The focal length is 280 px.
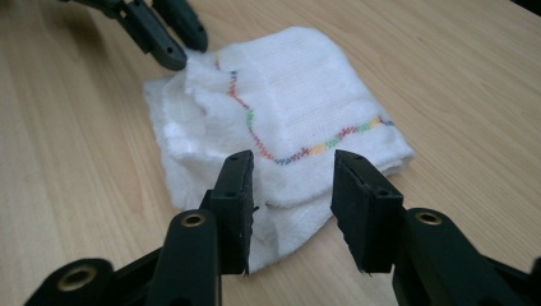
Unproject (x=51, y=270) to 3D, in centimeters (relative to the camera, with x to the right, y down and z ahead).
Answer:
(-10.6, 5.7, 13.3)

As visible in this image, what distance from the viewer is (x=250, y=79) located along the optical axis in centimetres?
17.5

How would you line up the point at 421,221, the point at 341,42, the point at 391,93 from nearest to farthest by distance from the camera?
the point at 421,221, the point at 391,93, the point at 341,42

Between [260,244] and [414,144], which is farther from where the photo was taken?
[414,144]

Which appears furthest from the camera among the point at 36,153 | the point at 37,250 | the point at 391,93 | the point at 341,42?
the point at 341,42

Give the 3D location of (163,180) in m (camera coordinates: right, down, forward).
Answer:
(-0.063, 0.017, 0.165)

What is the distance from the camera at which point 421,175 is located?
18.7cm

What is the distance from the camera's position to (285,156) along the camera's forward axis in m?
0.158

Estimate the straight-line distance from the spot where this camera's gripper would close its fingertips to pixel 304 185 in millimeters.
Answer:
43

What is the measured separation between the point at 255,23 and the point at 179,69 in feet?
0.439

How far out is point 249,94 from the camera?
17.0 cm

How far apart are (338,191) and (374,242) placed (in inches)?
0.85

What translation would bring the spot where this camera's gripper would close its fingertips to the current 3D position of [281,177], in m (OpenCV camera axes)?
(-0.003, 0.007, 0.040)

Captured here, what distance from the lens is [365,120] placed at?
170mm

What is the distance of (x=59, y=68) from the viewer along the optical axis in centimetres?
20.7

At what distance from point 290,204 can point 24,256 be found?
0.439 feet

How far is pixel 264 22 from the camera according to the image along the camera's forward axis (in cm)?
26.7

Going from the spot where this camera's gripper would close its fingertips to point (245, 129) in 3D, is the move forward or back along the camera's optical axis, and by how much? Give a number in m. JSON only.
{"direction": "forward", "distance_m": 0.035}

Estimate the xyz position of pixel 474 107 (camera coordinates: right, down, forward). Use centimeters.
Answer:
(17.1, -3.8, 23.1)

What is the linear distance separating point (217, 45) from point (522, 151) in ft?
0.842

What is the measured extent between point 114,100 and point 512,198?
281mm

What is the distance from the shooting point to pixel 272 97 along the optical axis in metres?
0.172

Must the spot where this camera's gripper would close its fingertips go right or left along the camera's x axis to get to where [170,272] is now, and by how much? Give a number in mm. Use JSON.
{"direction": "left", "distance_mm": 28}

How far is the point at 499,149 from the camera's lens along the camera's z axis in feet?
0.682

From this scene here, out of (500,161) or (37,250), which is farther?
(500,161)

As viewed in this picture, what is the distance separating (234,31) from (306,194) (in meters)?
0.178

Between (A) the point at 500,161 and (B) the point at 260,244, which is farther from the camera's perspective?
(A) the point at 500,161
